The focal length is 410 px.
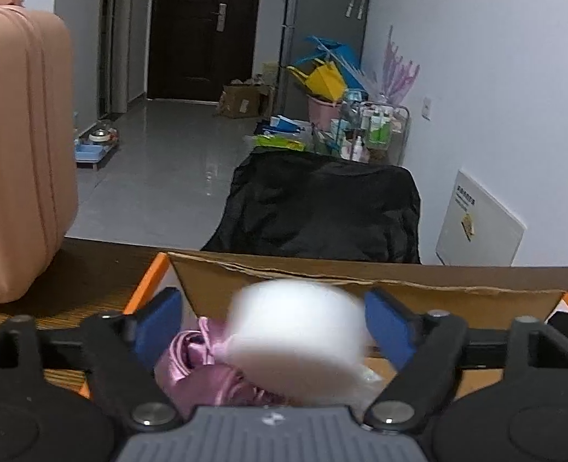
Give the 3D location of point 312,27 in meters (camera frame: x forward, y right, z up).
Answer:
(2.517, 0.201, 1.364)

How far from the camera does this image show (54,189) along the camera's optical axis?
0.307 meters

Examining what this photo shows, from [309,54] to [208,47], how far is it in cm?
206.3

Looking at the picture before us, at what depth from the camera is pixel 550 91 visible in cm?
84.5

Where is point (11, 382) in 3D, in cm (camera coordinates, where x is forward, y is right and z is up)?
(6.0, -5.0, -3.0)

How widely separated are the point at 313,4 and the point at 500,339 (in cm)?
280.9

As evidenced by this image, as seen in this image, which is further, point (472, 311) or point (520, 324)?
point (472, 311)

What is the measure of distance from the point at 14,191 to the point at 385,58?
2247 mm

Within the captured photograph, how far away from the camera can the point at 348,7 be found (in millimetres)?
2466

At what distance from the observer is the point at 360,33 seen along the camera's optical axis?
2.562m

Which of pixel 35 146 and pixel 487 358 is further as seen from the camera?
pixel 35 146

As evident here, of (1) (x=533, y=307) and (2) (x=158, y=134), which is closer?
(1) (x=533, y=307)

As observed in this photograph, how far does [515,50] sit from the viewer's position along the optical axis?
981 mm

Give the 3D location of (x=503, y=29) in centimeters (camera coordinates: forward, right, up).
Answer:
(102.8, 69.1, 60.8)

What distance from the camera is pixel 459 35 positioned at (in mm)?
1302

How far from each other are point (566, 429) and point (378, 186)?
1.031m

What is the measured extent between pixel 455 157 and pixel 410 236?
1.716 feet

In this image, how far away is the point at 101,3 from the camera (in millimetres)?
2679

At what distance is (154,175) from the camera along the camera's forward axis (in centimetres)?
250.6

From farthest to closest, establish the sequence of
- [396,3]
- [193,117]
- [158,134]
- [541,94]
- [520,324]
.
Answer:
[193,117]
[158,134]
[396,3]
[541,94]
[520,324]

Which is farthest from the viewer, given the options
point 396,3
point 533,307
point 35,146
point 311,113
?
point 311,113

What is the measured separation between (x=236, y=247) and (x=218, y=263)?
0.730m

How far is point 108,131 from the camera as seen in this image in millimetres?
2750
